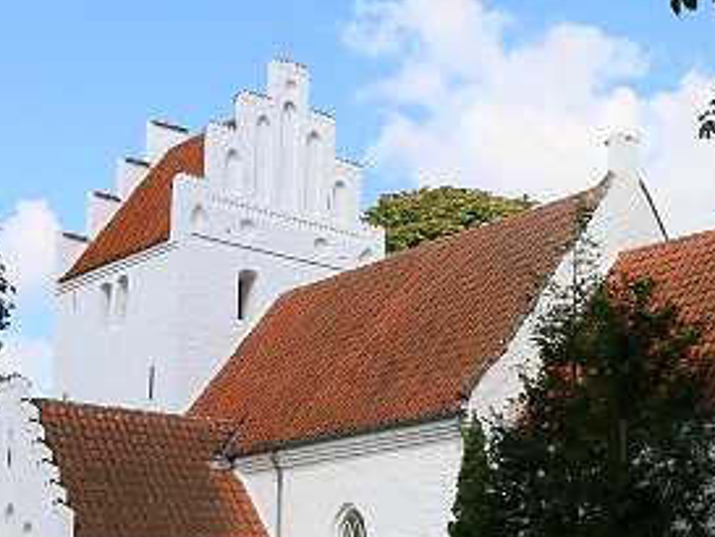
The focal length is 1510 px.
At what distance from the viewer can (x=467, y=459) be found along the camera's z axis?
68.9 feet

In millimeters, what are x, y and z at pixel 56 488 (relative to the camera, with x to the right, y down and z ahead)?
(-5166, 3774, 25667)

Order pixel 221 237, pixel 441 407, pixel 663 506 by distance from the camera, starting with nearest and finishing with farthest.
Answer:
pixel 663 506 < pixel 441 407 < pixel 221 237

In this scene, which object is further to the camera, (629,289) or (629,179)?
(629,179)

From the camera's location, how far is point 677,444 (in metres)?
16.7

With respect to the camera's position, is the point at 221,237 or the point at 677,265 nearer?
the point at 677,265

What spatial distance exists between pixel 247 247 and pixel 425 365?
9.70m

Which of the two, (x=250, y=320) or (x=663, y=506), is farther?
(x=250, y=320)

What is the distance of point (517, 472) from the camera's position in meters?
17.3

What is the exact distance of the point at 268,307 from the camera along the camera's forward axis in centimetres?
3452

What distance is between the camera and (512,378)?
2400 centimetres

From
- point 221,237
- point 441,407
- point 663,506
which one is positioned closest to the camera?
point 663,506

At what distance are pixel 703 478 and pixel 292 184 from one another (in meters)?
19.5

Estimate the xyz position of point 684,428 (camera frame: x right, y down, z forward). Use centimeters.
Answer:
(367, 179, 1694)

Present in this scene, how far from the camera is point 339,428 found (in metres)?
25.9

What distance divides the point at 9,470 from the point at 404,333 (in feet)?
25.2

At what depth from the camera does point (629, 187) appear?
26.3 m

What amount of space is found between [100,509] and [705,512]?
486 inches

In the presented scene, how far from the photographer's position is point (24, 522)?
2660 centimetres

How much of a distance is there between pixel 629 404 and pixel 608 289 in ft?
5.37

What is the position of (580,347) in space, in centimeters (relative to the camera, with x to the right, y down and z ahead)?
(254, 90, 1725)

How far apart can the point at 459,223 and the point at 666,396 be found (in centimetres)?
3040

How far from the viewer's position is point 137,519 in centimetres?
2611
